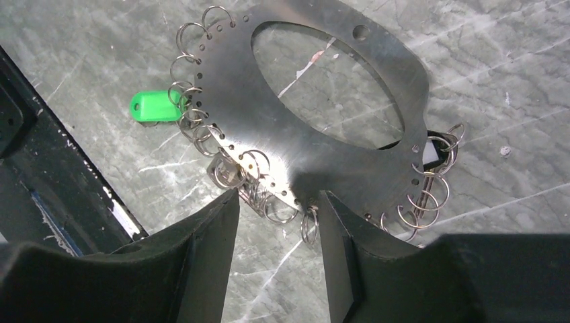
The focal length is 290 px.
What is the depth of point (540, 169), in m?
0.16
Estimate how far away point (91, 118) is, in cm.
23.4
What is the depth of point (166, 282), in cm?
6.2
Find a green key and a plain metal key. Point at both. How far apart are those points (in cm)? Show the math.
Green key: pixel (153, 108), depth ≈ 21.3 cm
Plain metal key: pixel (229, 176), depth ≈ 20.5 cm
Gap across the image ≈ 7.6 cm
Depth gap = 21.3 - 20.5 = 0.8 cm
Straight-line distance = √(gap across the image² + depth gap²) = √(7.6² + 0.8²) = 7.6 cm
